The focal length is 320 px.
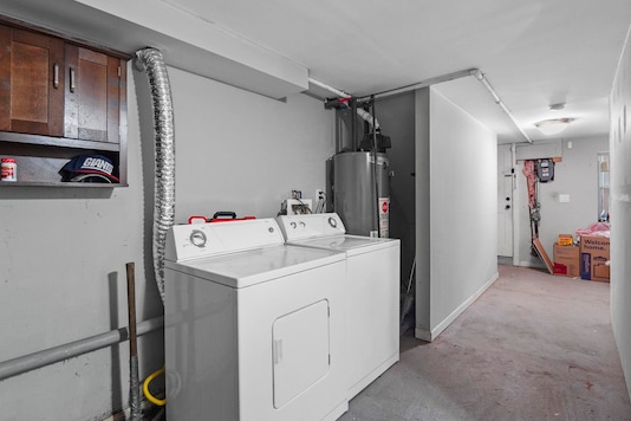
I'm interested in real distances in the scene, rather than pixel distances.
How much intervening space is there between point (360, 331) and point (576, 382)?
1.56 meters

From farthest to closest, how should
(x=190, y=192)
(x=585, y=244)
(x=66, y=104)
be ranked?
(x=585, y=244)
(x=190, y=192)
(x=66, y=104)

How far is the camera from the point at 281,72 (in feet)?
7.35

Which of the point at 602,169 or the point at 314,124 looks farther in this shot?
the point at 602,169

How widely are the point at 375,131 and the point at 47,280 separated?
8.45 ft

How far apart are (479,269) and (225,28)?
3955 mm

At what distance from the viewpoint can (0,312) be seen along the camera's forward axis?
1499 millimetres

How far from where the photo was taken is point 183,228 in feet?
5.78

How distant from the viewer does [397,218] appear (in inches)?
132

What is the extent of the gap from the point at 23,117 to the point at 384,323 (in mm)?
2382

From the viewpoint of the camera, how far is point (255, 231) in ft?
6.91

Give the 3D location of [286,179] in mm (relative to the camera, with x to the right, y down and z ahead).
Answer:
(-256, -282, 2823)

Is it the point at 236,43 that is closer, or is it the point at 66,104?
the point at 66,104

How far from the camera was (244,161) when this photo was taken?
8.08 ft

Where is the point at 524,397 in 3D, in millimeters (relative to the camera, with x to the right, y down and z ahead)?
(1341, 1200, 2109)

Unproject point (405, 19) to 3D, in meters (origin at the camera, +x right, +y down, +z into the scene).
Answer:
(0.51, -1.09, 1.77)

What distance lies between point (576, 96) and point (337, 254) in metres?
3.18

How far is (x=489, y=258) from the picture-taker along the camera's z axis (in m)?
4.63

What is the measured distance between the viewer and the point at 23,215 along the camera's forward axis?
154cm

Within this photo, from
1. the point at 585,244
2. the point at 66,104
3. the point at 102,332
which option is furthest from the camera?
the point at 585,244

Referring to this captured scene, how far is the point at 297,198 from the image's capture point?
2879 mm

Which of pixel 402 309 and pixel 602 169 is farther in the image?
pixel 602 169

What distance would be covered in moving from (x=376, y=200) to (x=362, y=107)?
1087 millimetres
